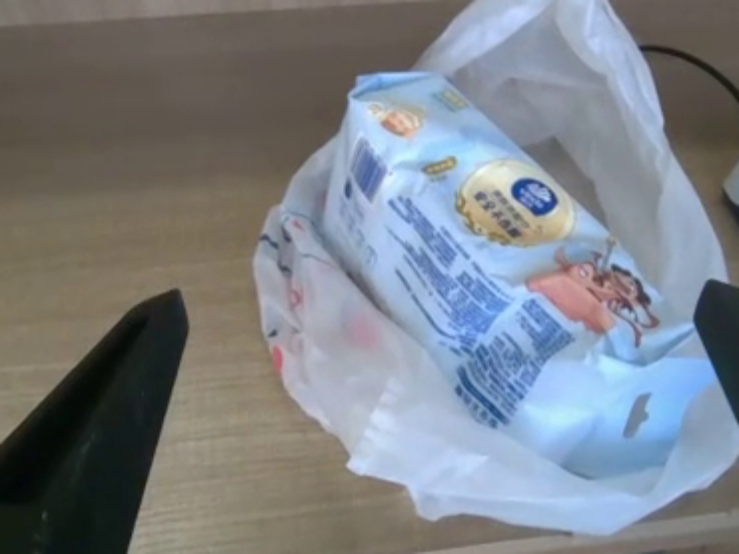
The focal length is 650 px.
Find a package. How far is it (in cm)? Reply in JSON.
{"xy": [486, 347], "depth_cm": 29.1}
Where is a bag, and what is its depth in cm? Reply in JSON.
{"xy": [534, 53], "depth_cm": 41.7}
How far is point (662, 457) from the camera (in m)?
0.286
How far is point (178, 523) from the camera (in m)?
0.322
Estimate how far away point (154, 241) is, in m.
0.411
